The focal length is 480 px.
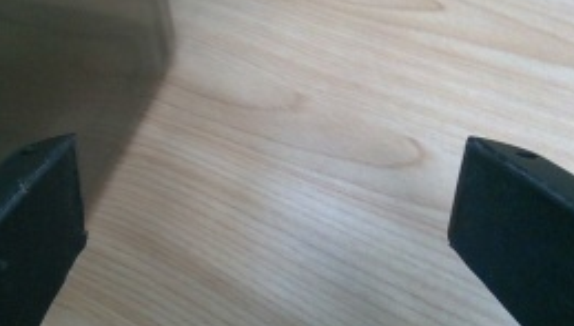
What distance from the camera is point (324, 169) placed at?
15.1cm

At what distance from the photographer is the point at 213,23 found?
0.187m

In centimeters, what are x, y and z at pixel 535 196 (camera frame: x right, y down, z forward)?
(3.9, 0.5, 8.3)

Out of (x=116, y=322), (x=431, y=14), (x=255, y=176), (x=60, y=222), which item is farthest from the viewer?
(x=431, y=14)

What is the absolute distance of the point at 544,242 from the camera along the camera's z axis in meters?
0.081

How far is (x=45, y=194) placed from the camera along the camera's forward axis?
77mm

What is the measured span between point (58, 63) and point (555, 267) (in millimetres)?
175

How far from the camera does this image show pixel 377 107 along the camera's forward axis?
0.162 meters

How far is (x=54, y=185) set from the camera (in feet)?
0.264

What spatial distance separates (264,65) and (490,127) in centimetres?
7.6

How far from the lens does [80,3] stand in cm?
19.9

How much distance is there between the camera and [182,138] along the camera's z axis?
0.160m

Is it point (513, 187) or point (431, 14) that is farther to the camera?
point (431, 14)

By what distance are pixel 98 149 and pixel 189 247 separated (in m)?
0.050

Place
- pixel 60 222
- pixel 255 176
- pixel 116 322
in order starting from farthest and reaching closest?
pixel 255 176 > pixel 116 322 > pixel 60 222

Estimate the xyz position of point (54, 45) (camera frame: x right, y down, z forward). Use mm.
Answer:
(-96, -49, 186)

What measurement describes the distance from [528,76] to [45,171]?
5.90 inches

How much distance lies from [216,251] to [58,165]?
0.065 meters

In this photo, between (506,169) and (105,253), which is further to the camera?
(105,253)

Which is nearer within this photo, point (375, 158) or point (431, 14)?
point (375, 158)

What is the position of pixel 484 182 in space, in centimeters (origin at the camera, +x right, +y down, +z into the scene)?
(3.5, 0.3, 9.4)

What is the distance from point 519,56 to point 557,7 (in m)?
0.028

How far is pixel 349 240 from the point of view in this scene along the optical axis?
0.139 meters
